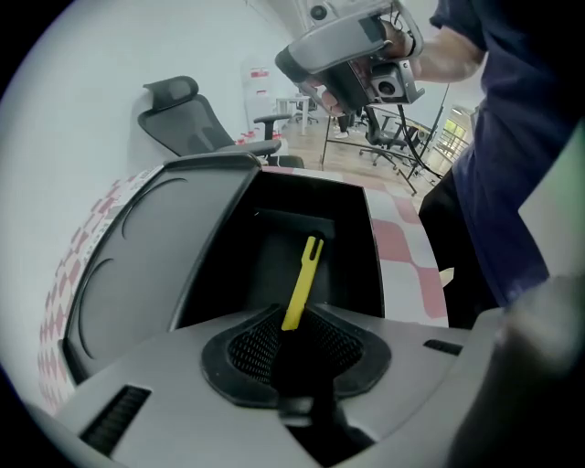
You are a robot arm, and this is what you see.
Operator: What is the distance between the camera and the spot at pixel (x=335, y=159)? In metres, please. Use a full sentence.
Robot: From the lens, the spot at pixel (x=335, y=159) is about 1.773m away.
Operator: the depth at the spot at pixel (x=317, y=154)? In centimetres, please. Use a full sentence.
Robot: The z-distance from the camera to the spot at pixel (x=317, y=154) is 184.2cm.
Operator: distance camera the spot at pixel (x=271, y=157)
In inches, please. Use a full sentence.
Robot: The camera sees the spot at pixel (x=271, y=157) at a depth of 36.3in.
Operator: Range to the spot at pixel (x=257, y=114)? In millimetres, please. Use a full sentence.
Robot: The camera is separated from the spot at pixel (x=257, y=114) by 1251mm.
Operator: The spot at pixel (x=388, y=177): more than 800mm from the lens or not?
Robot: yep
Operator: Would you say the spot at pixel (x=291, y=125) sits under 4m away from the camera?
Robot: yep
